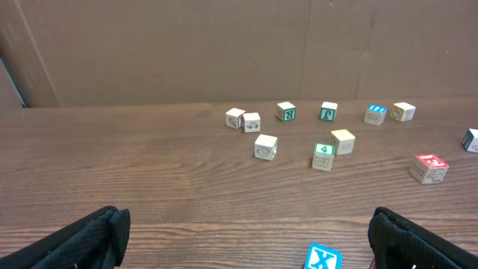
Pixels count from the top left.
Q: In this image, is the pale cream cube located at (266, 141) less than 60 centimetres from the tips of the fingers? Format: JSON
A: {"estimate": true}
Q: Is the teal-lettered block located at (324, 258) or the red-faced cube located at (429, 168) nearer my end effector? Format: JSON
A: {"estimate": "teal-lettered block"}
